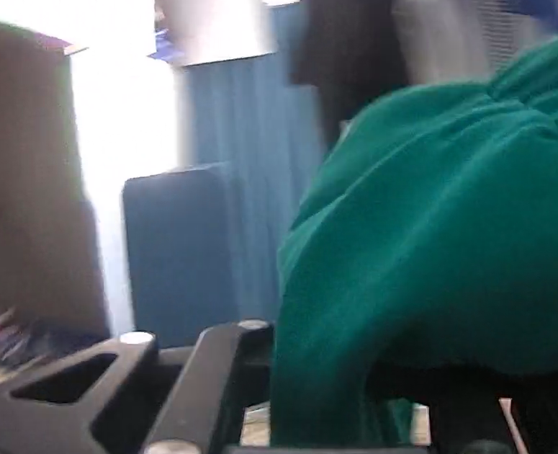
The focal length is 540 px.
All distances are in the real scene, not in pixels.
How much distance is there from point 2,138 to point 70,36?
0.382 metres

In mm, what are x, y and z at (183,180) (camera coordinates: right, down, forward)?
(-252, -120, 1390)

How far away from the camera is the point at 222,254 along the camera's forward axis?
1.360 meters

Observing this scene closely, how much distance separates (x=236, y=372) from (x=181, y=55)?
7.667 feet

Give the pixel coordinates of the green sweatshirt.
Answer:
(503,217)

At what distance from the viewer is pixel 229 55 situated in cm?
223.3

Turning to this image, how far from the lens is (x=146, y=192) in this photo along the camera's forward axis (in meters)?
1.424

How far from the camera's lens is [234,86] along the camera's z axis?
2.268 meters

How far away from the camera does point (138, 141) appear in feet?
5.898

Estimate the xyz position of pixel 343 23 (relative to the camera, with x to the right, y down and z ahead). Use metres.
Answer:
(0.139, -0.454, 1.122)

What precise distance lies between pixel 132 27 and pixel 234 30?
1.922 feet

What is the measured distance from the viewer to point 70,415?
68 millimetres

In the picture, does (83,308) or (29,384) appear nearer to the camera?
(29,384)

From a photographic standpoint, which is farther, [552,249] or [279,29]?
[279,29]

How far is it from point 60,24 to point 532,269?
4.886 ft

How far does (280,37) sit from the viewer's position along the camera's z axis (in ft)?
7.197

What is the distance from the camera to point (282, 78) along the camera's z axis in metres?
2.228

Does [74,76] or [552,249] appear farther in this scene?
[74,76]
